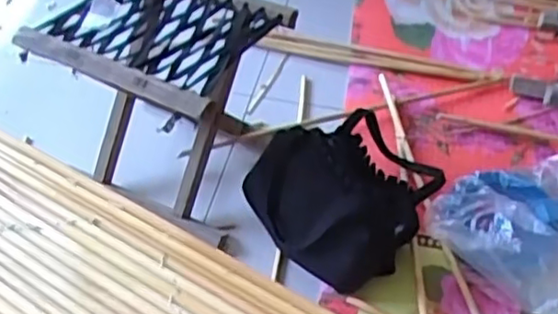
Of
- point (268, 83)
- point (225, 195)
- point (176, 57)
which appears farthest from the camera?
point (268, 83)

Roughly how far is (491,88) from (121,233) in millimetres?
909

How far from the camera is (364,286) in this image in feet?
2.702

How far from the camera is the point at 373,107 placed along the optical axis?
3.526 feet

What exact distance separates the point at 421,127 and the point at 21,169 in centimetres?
75.7

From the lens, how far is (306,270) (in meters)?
0.845

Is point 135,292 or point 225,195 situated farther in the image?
point 225,195

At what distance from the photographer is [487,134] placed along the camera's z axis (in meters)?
1.034

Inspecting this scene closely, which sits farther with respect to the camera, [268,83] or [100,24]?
[268,83]

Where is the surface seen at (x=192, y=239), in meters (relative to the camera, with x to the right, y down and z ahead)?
(-0.042, 0.040, 0.325)

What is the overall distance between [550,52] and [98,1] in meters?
0.809

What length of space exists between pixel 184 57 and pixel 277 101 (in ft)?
1.152

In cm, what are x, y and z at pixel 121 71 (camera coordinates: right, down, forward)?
(-17.5, -9.5, 74.2)

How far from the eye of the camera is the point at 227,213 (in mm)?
951

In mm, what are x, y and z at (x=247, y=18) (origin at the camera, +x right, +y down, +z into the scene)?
(-39, -174, 844)

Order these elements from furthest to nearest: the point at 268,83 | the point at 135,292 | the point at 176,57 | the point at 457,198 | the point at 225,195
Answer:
the point at 268,83 → the point at 225,195 → the point at 457,198 → the point at 176,57 → the point at 135,292

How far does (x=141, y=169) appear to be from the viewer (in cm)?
94.9

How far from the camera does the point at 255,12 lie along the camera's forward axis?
0.874 meters

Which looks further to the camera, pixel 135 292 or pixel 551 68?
pixel 551 68

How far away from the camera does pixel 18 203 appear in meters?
0.363

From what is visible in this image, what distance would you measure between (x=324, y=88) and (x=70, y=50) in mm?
490

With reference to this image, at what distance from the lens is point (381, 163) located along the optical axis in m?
0.968

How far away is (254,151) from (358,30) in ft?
1.187
